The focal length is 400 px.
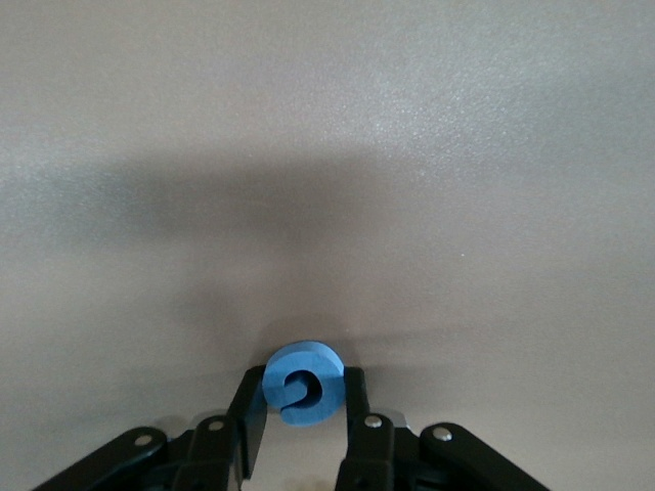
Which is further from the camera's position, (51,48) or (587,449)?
(587,449)

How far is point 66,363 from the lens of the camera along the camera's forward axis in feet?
0.51

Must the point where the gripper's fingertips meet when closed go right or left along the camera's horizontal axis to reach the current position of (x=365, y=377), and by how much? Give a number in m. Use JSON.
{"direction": "right", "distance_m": 0.025}

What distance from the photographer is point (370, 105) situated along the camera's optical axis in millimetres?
133

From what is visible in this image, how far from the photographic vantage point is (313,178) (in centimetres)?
13.9

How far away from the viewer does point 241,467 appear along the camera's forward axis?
0.12m

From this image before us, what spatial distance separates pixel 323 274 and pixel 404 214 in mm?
37

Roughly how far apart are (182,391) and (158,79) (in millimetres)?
116

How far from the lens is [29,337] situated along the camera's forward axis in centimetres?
15.2

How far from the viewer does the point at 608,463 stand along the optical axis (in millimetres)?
164

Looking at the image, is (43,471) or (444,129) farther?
(43,471)

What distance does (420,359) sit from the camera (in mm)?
154

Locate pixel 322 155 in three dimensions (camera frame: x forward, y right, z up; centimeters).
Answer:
(13.7, -0.2, 3.2)

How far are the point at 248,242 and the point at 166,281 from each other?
0.113 feet

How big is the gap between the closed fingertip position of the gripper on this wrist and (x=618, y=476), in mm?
138

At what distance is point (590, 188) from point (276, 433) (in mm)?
151

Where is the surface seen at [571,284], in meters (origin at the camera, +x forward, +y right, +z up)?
(0.147, 0.091, -0.014)

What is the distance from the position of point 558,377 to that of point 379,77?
0.13 metres

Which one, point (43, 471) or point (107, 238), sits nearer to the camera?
point (107, 238)

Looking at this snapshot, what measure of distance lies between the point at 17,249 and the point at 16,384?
0.184 feet

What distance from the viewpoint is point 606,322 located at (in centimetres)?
15.1

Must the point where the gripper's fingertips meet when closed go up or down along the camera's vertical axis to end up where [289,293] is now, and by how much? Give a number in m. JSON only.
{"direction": "up", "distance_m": 0.043}

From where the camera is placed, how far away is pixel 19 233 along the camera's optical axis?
0.469ft

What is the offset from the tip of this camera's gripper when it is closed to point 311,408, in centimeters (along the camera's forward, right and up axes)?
(-1.4, 0.4, -0.1)

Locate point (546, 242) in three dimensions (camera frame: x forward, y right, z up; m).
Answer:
(0.144, 0.079, 0.002)
